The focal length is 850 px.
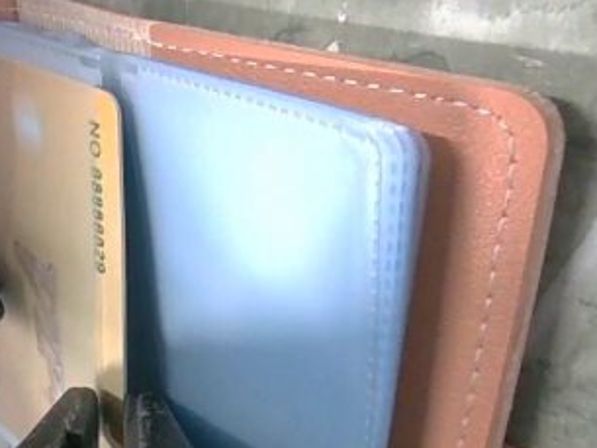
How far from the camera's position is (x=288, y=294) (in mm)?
108

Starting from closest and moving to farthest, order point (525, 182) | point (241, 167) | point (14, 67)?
point (525, 182)
point (241, 167)
point (14, 67)

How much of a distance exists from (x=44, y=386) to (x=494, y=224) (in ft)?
0.34

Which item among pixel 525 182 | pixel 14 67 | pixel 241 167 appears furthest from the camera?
pixel 14 67

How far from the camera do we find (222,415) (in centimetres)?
12.4

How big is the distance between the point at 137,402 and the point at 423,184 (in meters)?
0.06

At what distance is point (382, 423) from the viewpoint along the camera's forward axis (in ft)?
0.34

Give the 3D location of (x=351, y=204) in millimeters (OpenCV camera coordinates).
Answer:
(5, -2, 97)

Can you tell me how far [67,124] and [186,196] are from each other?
0.03 meters

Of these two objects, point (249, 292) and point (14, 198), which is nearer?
point (249, 292)

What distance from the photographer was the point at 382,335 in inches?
3.88

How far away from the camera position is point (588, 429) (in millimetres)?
95

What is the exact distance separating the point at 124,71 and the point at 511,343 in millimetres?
65

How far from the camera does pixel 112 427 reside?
14.2 cm

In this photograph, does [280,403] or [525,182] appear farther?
[280,403]

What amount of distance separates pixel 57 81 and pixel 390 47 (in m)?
0.06

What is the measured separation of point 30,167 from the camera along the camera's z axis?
5.61 inches

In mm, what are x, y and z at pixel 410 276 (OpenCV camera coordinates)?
(12, 6, 96)

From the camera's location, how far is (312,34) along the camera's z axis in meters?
0.11

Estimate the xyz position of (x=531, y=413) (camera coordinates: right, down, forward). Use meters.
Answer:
(0.025, 0.021, 0.099)

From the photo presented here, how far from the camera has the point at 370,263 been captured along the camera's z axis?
9.7 centimetres

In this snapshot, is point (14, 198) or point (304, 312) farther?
point (14, 198)

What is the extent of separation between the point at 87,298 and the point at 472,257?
0.232 ft
